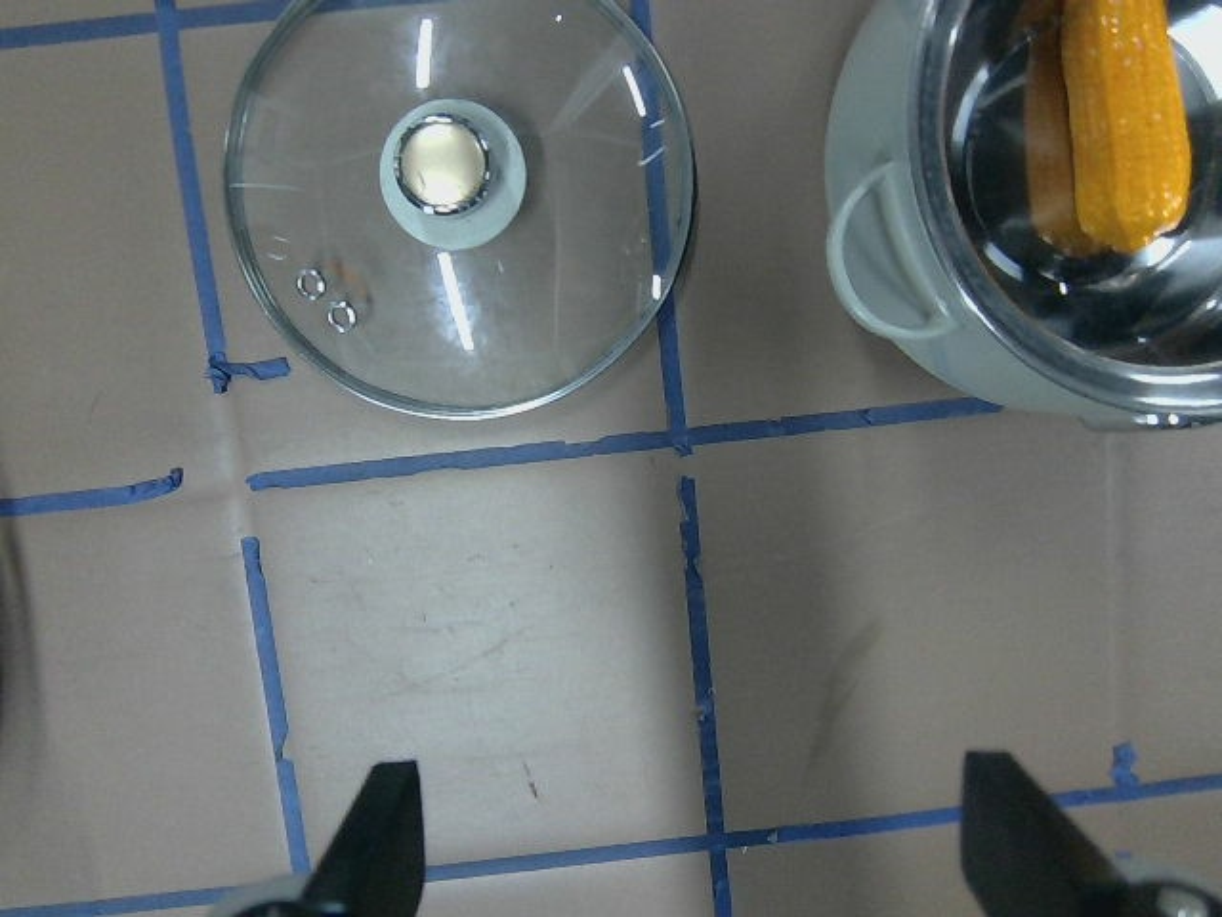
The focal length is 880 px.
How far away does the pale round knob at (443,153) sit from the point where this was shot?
39.9 centimetres

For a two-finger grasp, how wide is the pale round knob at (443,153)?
4.0 centimetres

